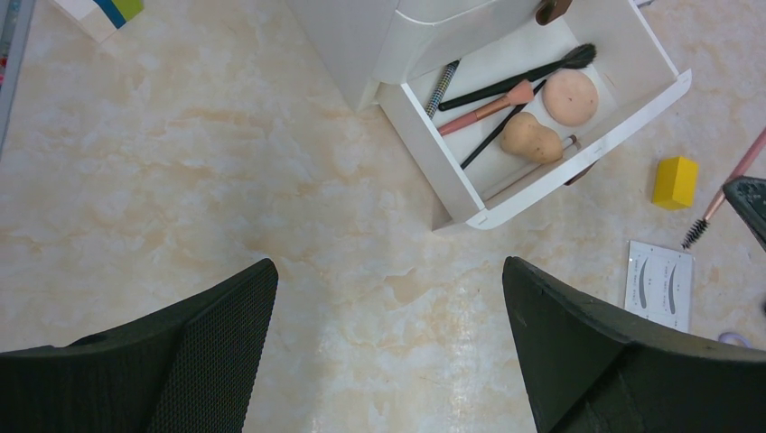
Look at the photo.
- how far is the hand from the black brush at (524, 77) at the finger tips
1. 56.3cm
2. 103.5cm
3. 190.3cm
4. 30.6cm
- 4
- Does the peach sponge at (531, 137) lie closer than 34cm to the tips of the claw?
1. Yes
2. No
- 1
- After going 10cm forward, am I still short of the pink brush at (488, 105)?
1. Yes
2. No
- 1
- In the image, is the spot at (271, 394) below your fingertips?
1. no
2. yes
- 2
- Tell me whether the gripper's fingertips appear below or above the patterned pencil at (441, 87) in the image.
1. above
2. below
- 2
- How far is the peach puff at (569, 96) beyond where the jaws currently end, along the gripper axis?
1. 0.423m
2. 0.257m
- 2
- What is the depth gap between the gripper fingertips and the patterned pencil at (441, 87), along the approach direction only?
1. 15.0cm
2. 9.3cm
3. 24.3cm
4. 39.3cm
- 3
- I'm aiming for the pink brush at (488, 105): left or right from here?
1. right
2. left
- 1
